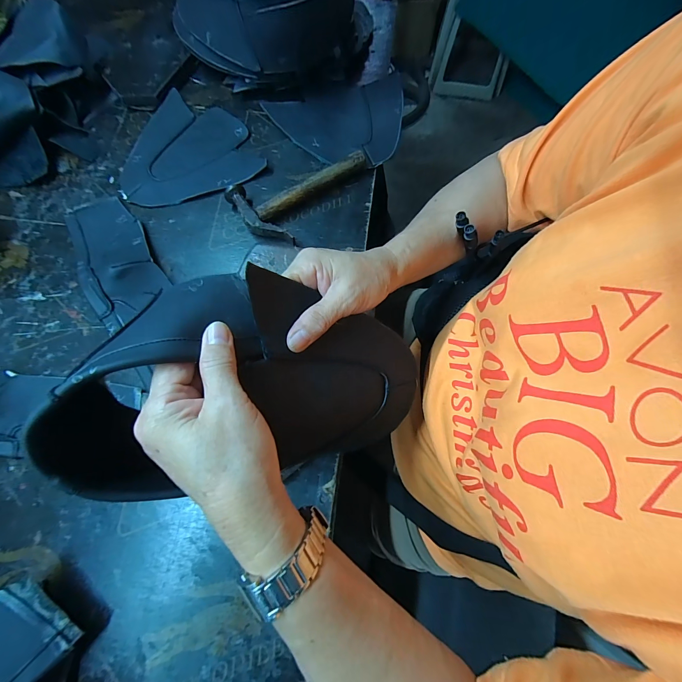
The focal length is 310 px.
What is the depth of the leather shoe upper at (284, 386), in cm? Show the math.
Endpoints: (24, 448), (406, 344)
True span ≈ 32.3 cm
Span in pixels = √((406 - 24)² + (448 - 344)²) = 396 px
Distance = focal length × true span / span in pixels = 310 × 32.3 / 396 = 25.3 cm
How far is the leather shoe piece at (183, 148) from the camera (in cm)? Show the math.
Endpoints: (123, 166), (266, 165)
True span ≈ 21.5 cm
Span in pixels = √((266 - 123)² + (166 - 165)²) = 143 px
Distance = focal length × true span / span in pixels = 310 × 21.5 / 143 = 46.6 cm
